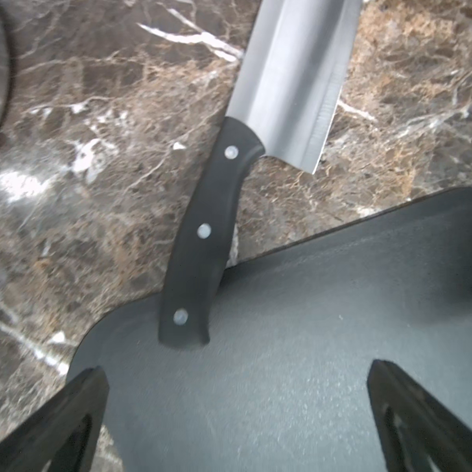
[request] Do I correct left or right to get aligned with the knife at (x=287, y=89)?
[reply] Right
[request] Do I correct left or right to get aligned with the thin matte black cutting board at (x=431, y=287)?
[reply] Right
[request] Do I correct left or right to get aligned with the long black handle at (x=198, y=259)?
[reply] Left
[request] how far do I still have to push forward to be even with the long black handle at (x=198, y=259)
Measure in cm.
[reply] 7 centimeters
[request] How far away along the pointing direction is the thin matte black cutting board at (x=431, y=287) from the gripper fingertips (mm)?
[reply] 68 millimeters
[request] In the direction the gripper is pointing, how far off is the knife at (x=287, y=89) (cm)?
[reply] 13 centimeters
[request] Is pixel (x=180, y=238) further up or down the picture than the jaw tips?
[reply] Up
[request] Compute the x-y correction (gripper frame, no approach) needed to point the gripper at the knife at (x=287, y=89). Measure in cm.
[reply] Right 4 centimeters / up 9 centimeters
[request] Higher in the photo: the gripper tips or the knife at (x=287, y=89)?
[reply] The knife at (x=287, y=89)
